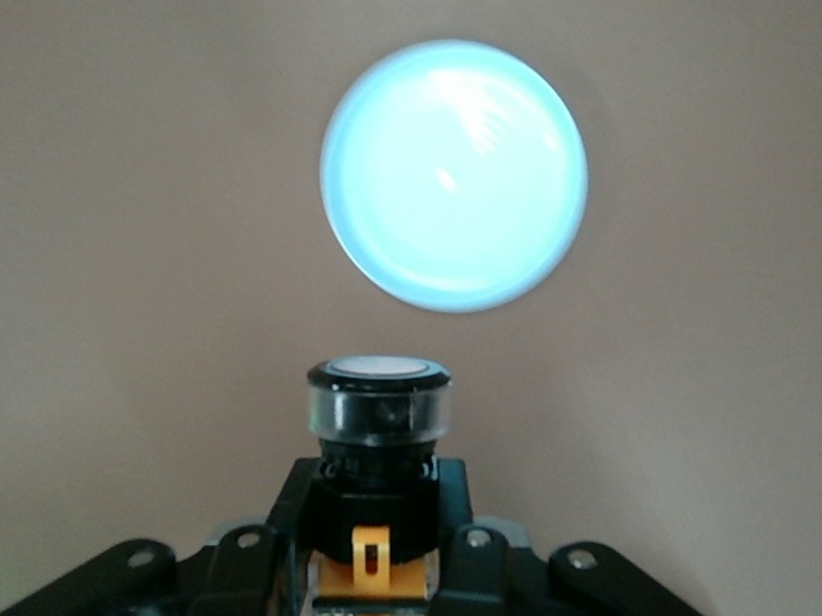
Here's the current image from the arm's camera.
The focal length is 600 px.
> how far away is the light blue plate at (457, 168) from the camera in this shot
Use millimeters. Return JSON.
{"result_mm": 435}
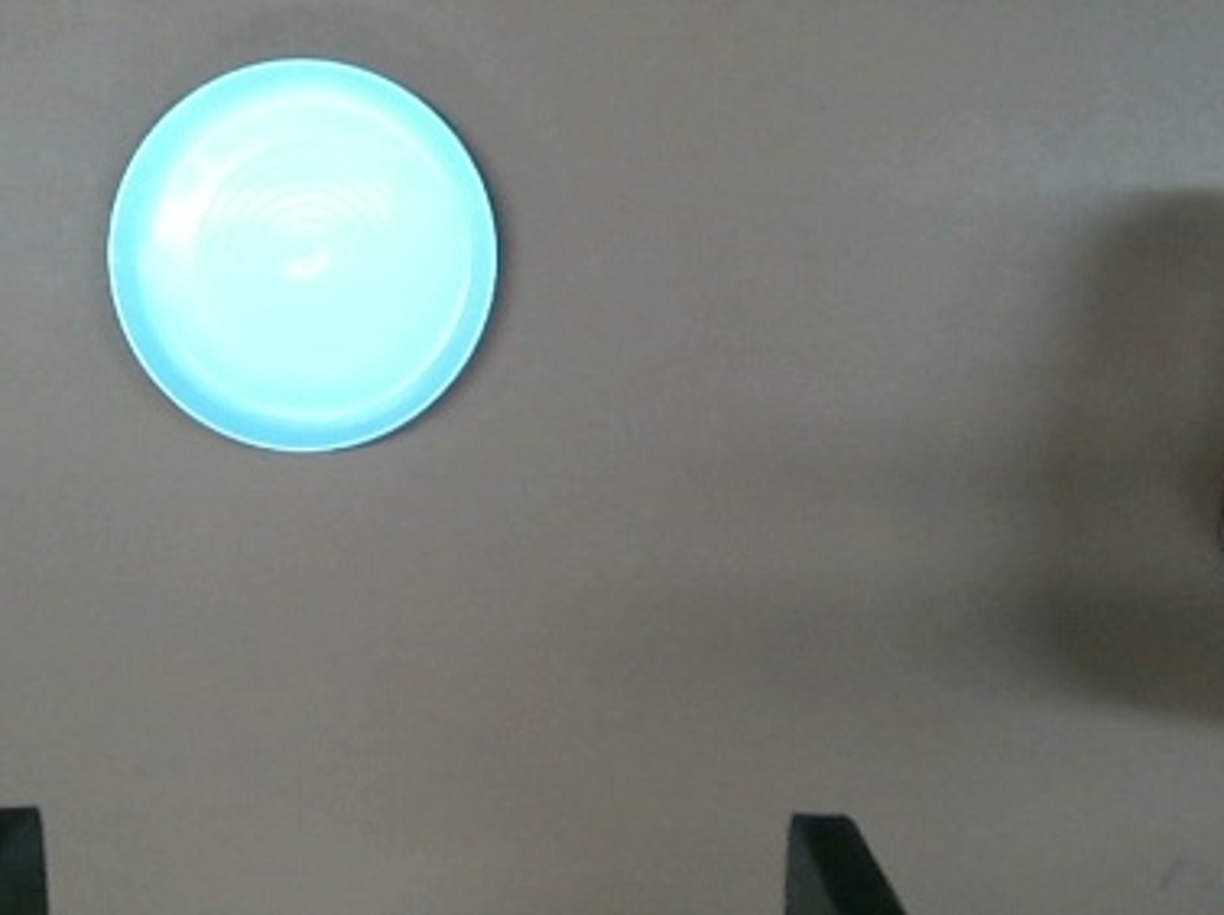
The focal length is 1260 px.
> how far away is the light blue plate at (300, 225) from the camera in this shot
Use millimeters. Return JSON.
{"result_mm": 609}
